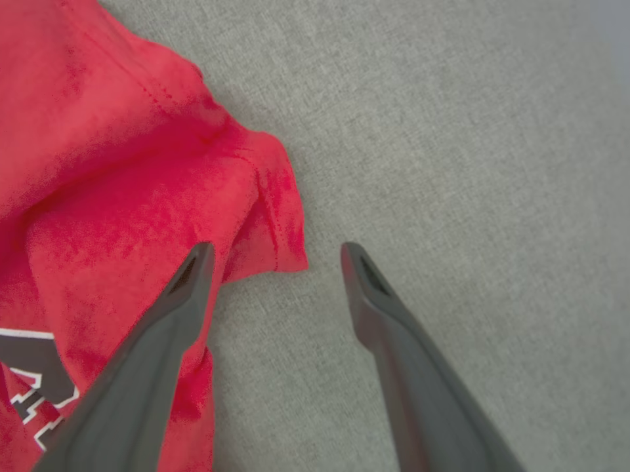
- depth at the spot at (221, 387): 16.1 centimetres
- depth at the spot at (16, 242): 11.4 centimetres
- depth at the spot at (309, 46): 15.9 centimetres
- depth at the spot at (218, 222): 12.7 centimetres
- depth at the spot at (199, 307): 8.4 centimetres
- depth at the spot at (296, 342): 16.5 centimetres
